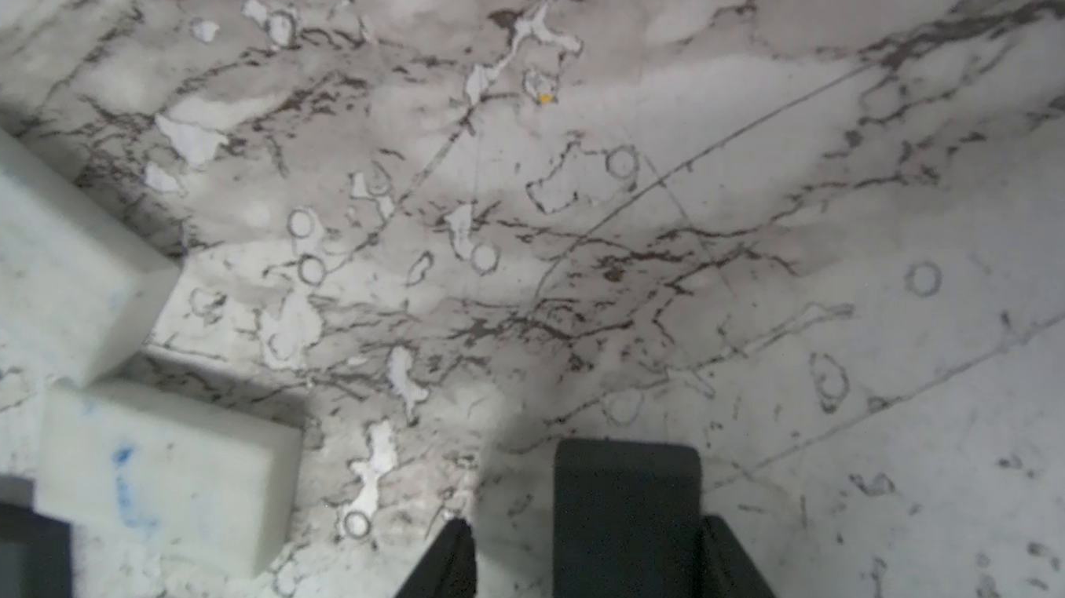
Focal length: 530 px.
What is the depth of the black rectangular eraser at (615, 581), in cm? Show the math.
Physical size ≈ 2.4 cm
Endpoints: (554, 579), (696, 585)
Apparent size = √((696 - 554)² + (585 - 579)²) = 142 px
Distance = focal length · physical size / apparent size = 530 · 2.4 / 142 = 9.0 cm
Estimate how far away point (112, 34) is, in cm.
9.7
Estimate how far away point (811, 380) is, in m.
0.093
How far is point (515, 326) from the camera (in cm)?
9.7
